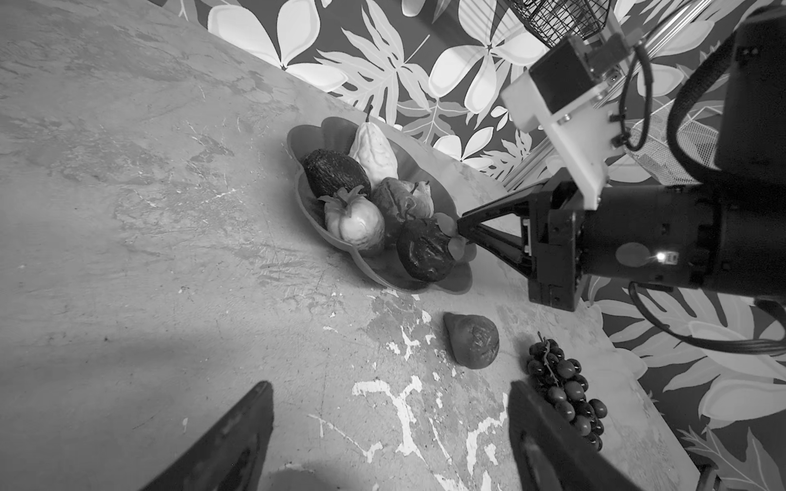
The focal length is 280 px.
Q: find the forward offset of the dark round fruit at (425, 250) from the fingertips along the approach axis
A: Approximately 16.1 centimetres
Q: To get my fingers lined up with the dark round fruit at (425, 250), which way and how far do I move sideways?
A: Right by 3.4 centimetres
